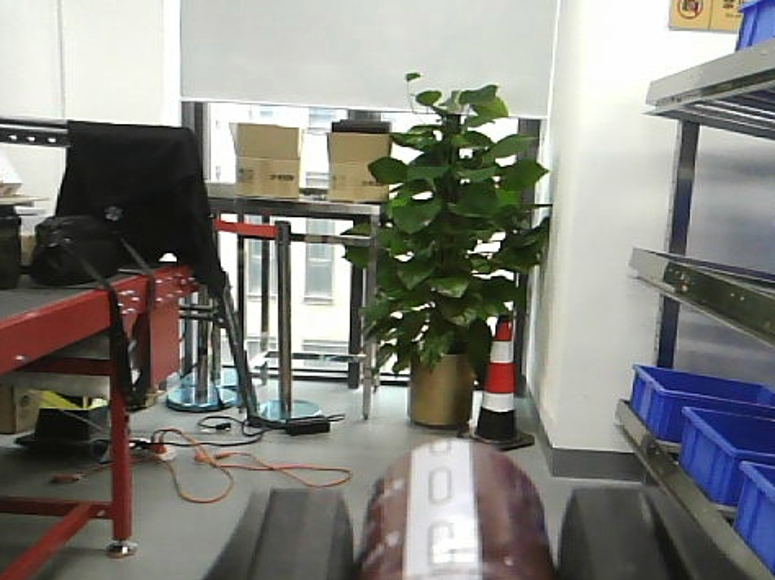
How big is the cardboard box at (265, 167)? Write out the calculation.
Actual size ≈ 27.4 cm
Edge pixels: (264, 197), (267, 124)
Size in pixels = √((267 - 264)² + (197 - 124)²) = 73 px
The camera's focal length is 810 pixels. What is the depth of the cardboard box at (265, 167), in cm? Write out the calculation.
Distance from the camera = focal length · actual size / size in pixels = 810 · 27.4 / 73 = 304.0 cm
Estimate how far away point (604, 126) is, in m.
2.603
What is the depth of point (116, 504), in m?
2.211
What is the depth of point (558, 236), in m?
2.832
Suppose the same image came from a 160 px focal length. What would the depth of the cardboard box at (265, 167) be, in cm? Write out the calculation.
Distance from the camera = focal length · actual size / size in pixels = 160 · 27.4 / 73 = 60.1 cm
